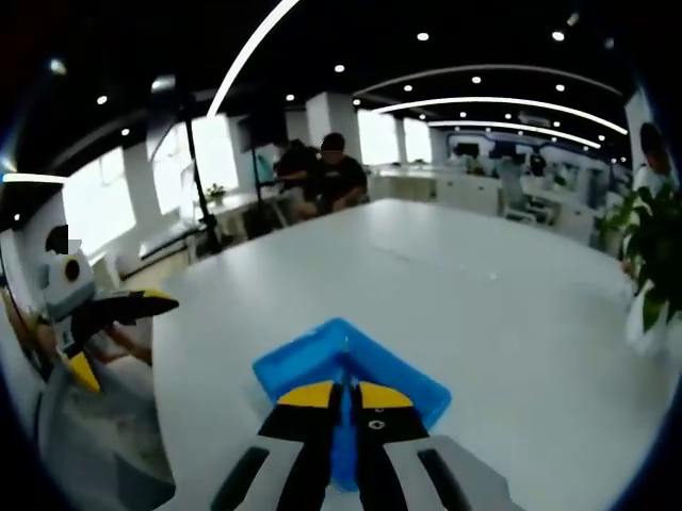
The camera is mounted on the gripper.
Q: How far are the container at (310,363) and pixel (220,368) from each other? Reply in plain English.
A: In the real scene, the container at (310,363) and pixel (220,368) are separated by 0.14 meters, point to point.
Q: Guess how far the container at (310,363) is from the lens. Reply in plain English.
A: Seen from the camera, the container at (310,363) lies at a depth of 0.26 meters.
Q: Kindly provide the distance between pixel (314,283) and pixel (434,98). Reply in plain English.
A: From pixel (314,283) to pixel (434,98) it is 5.22 meters.
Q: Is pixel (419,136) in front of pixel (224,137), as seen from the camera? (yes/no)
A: no
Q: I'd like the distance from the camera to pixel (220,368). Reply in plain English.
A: The estimated depth of pixel (220,368) from the camera is 0.27 meters.
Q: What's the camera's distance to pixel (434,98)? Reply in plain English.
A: Relative to the camera, pixel (434,98) sits at a depth of 3.48 meters.
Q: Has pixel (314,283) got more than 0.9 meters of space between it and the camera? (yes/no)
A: no
